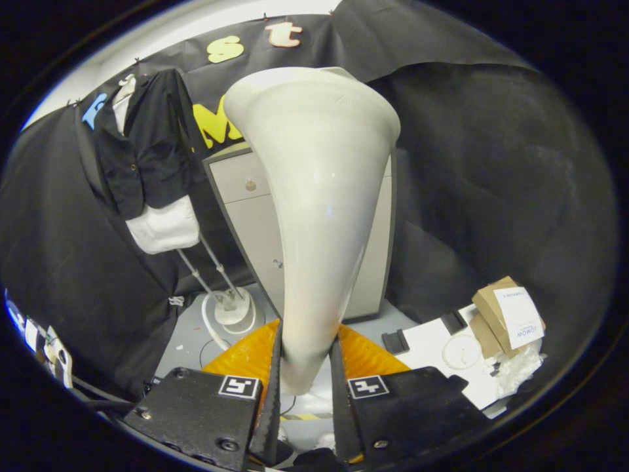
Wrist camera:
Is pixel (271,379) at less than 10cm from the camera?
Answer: yep
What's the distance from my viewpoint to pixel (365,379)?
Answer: Roughly 6.4cm.
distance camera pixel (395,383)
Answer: Close to 5.7cm.
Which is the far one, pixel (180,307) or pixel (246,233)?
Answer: Pixel (180,307) is the more distant one.
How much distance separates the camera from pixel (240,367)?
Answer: Roughly 7.7cm.
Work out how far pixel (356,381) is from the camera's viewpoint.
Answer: Close to 6.3cm.
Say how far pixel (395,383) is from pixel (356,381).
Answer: The distance is about 1.6cm.
